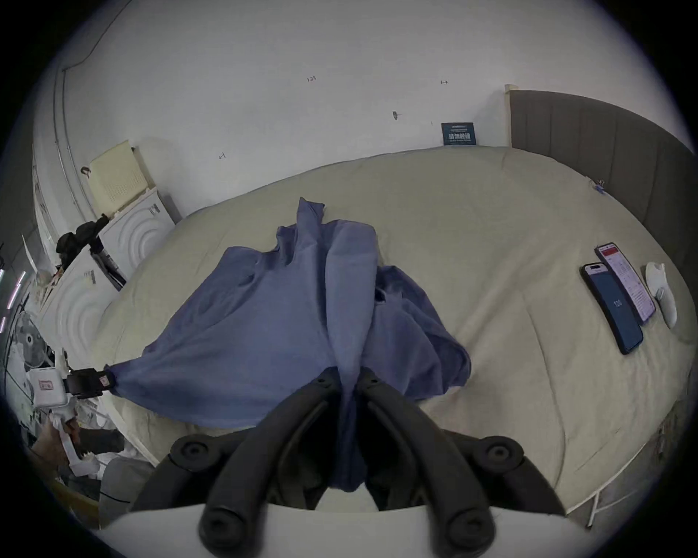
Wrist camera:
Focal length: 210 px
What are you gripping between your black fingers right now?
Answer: I am gripping a piece of blue-purple fabric from a garment.
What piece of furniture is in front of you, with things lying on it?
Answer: A bed with a beige cover
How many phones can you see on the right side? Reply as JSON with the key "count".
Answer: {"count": 2}
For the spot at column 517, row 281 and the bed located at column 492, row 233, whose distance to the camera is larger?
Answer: The bed located at column 492, row 233.
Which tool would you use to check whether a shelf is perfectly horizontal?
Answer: A spirit level
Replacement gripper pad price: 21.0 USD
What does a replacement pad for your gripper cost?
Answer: 21.0 USD
